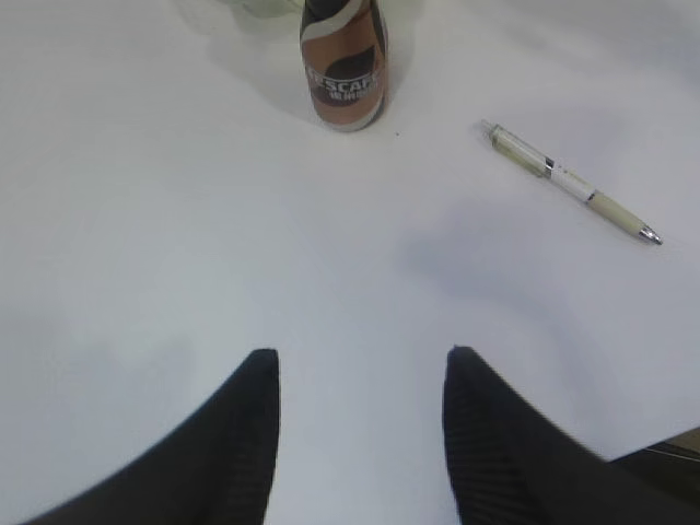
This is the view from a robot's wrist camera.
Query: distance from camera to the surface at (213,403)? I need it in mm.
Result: 93 millimetres
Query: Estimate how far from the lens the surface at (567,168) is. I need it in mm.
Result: 386 millimetres
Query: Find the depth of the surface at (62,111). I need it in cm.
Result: 42.7 centimetres
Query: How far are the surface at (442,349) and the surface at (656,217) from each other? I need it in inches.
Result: 6.9 inches
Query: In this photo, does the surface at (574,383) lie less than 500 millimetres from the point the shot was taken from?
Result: Yes
